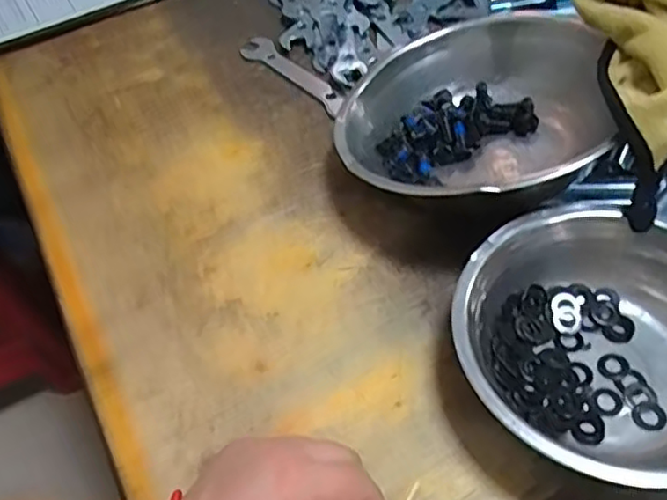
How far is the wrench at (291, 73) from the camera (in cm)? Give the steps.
Edge pixels: (247, 43), (341, 106)
Actual size across the view ≈ 10.8 cm
Size in pixels = √((341 - 247)² + (106 - 43)²) = 113 px
Focal length ≈ 640 px
Distance from the camera = focal length · actual size / size in pixels = 640 · 10.8 / 113 = 61.2 cm
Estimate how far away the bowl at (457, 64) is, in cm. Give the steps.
Edge pixels: (331, 132), (617, 132)
Actual size across the view ≈ 22.3 cm
Size in pixels = 617 - 331 = 286 px
Distance from the camera = focal length · actual size / size in pixels = 640 · 22.3 / 286 = 49.9 cm
